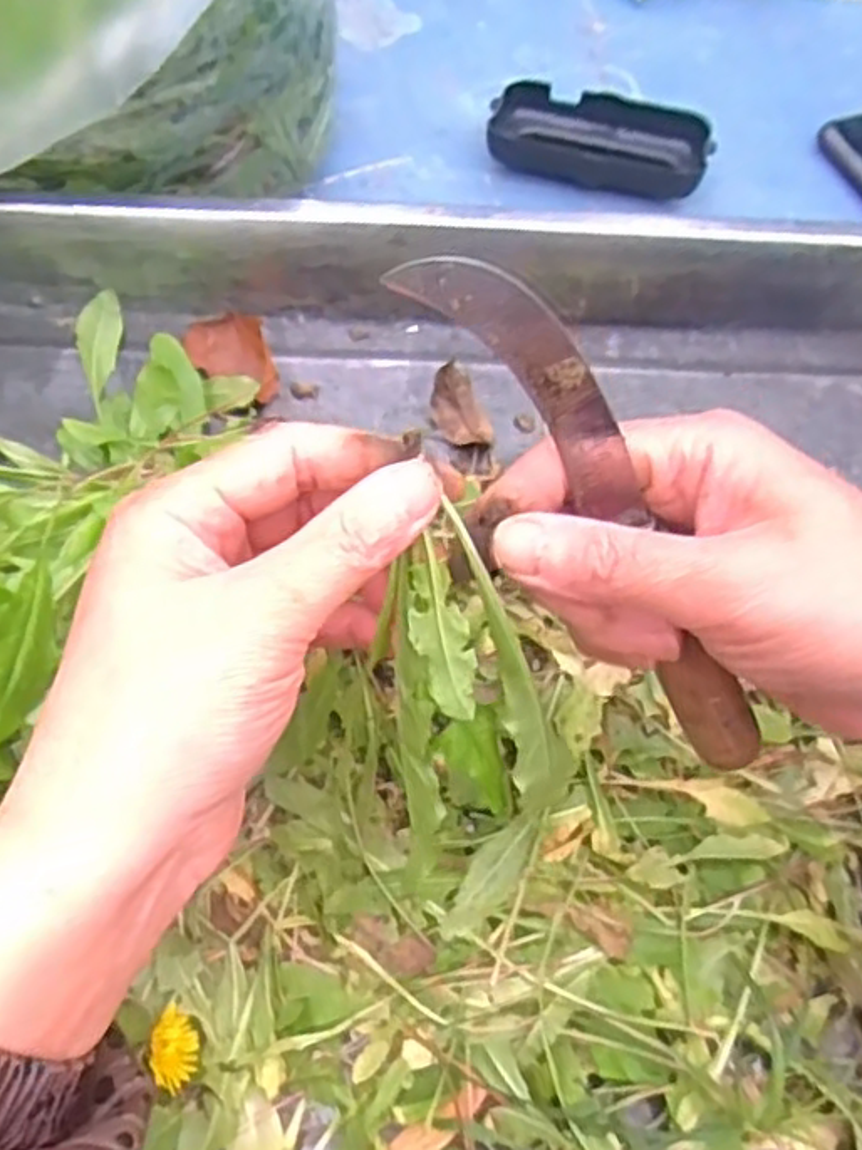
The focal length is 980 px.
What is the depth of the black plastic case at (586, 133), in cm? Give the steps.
Edges: (489, 118), (706, 162)
Real span across the line of sight ≈ 11.5 cm
Span in the image = √((706 − 489)² + (162 − 118)²) = 221 px
Depth = focal length × real span / span in the image = 980 × 11.5 / 221 = 51.0 cm
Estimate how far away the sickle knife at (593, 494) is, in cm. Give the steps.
Edges: (429, 257), (760, 751)
Real span across the line of sight ≈ 16.0 cm
Span in the image = √((760 − 429)² + (751 − 257)²) = 595 px
Depth = focal length × real span / span in the image = 980 × 16.0 / 595 = 26.4 cm
